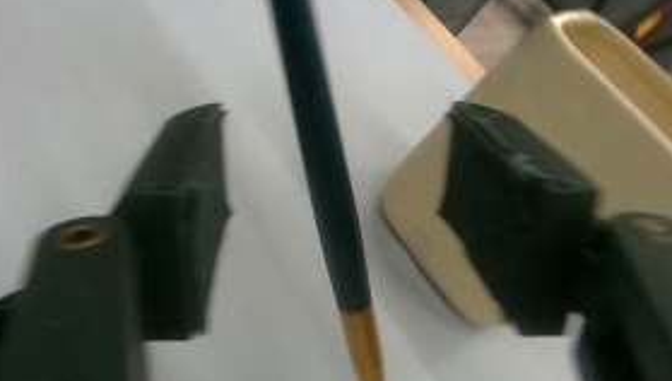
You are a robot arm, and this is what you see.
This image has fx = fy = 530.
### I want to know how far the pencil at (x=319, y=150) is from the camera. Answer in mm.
That's 92 millimeters.

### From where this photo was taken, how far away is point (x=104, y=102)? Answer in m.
Its depth is about 0.199 meters.

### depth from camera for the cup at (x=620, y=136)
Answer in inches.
It's 6.8 inches away.

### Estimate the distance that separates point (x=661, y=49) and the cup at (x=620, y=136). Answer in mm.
I get 3877 millimeters.

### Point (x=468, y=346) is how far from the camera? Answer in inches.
I'd estimate 9.1 inches.

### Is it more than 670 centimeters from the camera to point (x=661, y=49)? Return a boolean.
false

